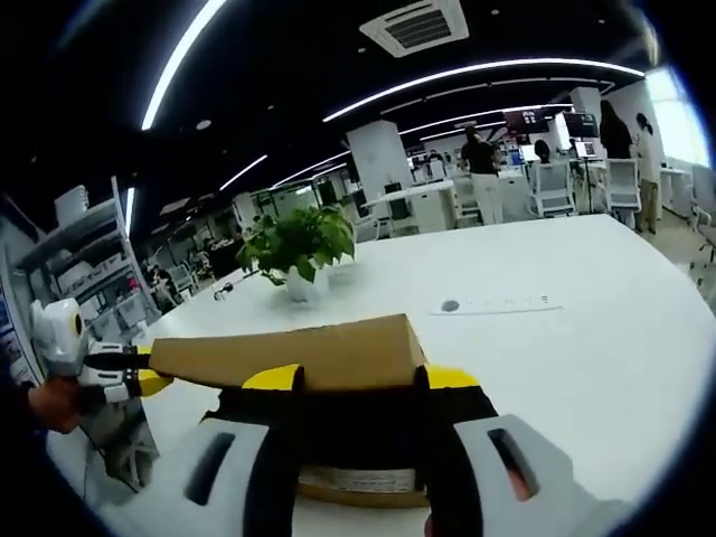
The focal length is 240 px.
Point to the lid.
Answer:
[291,352]

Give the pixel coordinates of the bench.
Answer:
[559,336]

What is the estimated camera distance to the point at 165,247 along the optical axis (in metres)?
4.55

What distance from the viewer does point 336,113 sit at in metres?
3.71

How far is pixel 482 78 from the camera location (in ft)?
9.50

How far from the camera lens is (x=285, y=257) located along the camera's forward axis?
0.64 meters

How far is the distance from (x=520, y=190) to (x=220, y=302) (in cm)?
299.0

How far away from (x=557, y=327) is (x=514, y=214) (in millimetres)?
2594

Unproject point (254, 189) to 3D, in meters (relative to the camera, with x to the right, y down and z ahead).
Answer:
(-2.683, -1.915, 5.426)

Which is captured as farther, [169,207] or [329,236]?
[169,207]

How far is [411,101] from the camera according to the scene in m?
4.06

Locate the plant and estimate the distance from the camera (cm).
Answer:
(300, 248), 64.3 cm

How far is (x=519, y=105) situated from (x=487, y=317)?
587.3 centimetres

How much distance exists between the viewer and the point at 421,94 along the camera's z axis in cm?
375.5

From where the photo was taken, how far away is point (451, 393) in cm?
8.0

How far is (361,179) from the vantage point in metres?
5.50

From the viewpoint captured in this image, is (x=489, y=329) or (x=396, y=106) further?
(x=396, y=106)

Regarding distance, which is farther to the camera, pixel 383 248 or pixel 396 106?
pixel 396 106

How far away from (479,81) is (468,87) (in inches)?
13.63

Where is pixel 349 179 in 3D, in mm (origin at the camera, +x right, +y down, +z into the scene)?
(-236, -2107, 5611)
